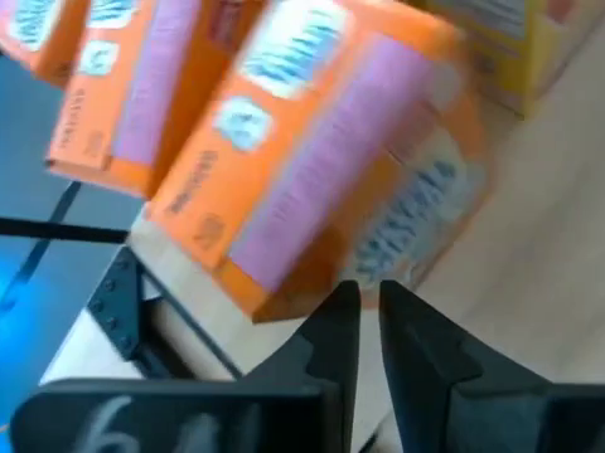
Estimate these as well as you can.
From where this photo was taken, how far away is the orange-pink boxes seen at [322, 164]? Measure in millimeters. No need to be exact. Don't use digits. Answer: Seventy-six millimetres
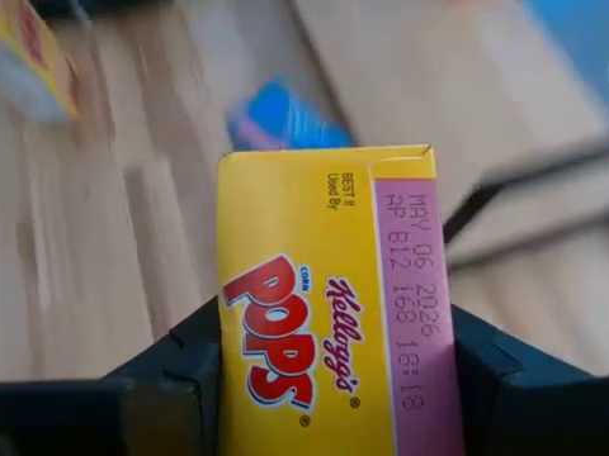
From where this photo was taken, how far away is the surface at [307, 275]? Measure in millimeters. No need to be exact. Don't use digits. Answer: Sixty-eight millimetres
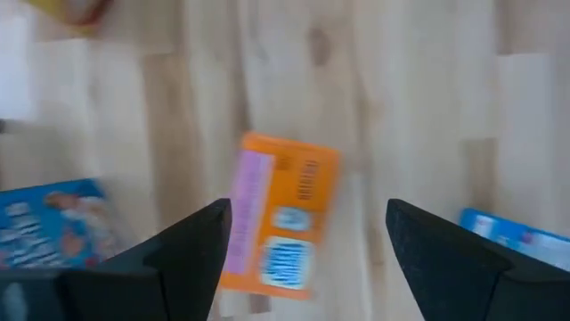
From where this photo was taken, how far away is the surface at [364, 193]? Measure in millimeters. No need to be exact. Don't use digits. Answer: Two hundred fifty-two millimetres
